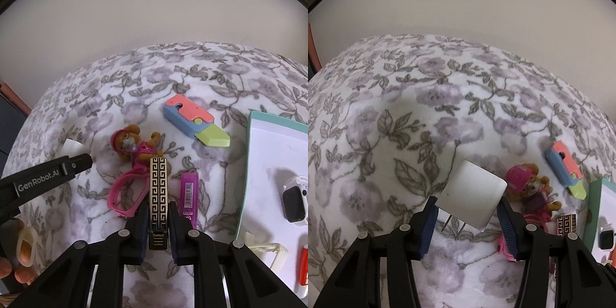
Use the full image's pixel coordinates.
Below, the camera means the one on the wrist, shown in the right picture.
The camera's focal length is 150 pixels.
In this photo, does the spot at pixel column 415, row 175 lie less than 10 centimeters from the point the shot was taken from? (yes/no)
No
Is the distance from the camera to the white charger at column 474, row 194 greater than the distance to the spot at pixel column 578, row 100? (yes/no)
No
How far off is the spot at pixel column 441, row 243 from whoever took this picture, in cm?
Depth: 13.8 centimeters.
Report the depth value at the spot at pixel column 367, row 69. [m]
That's 0.260 meters.
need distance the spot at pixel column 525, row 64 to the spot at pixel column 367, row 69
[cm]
About 40.6 centimeters apart.
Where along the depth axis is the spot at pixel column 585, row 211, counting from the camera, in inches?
Depth: 6.5 inches.
